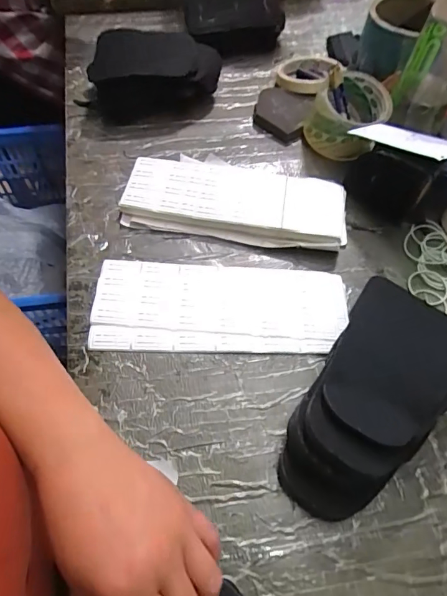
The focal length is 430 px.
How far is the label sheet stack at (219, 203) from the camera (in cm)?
51.8
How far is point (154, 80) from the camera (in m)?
0.548
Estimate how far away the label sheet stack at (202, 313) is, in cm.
45.4
